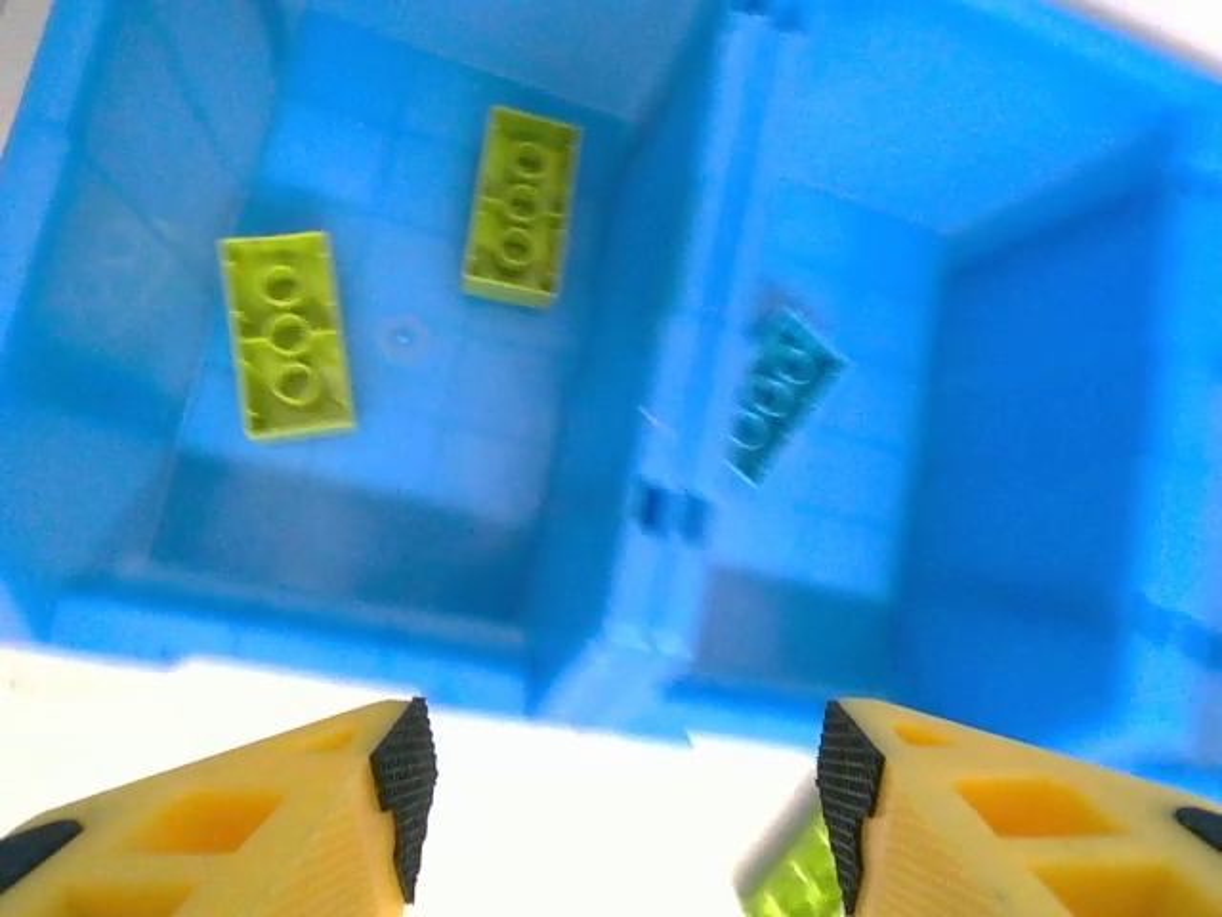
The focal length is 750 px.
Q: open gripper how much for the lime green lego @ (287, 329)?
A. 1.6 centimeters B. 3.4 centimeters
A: B.
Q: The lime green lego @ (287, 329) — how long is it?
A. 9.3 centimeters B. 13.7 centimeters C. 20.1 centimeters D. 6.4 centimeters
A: D.
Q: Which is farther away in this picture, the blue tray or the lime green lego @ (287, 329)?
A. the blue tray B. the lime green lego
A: A.
